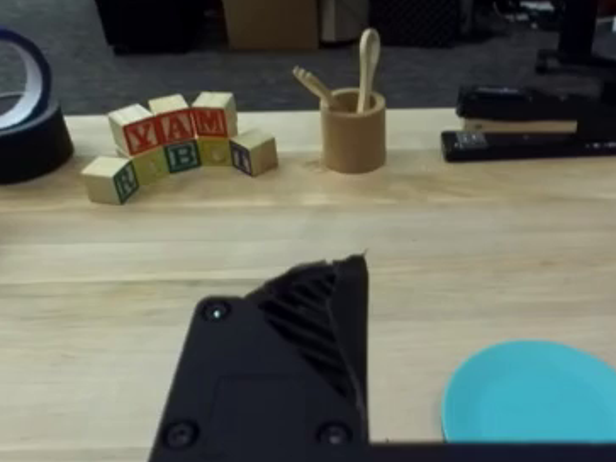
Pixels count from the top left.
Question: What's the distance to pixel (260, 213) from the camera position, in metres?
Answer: 0.520 m or so.

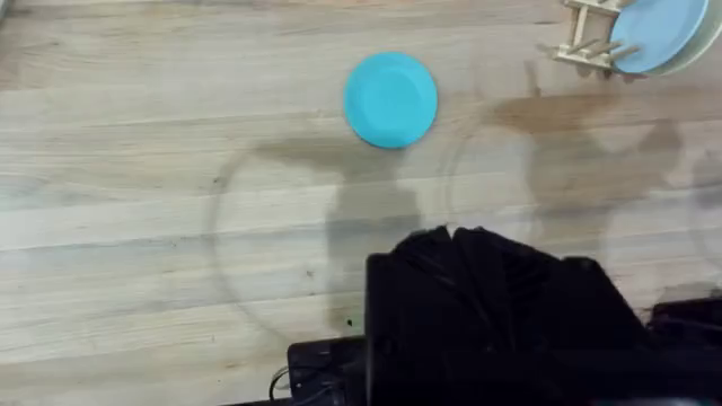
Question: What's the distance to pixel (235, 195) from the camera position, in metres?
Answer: 0.505 m or so.

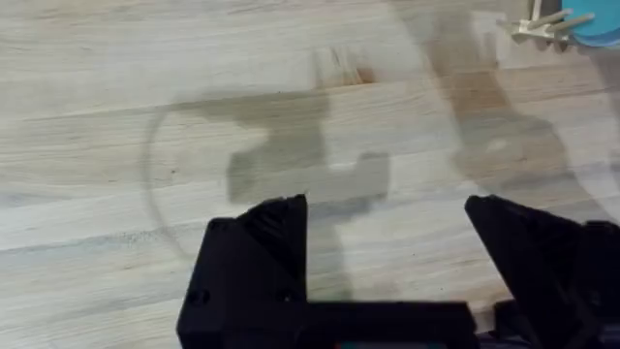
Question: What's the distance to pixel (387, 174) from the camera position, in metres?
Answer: 0.447 m or so.

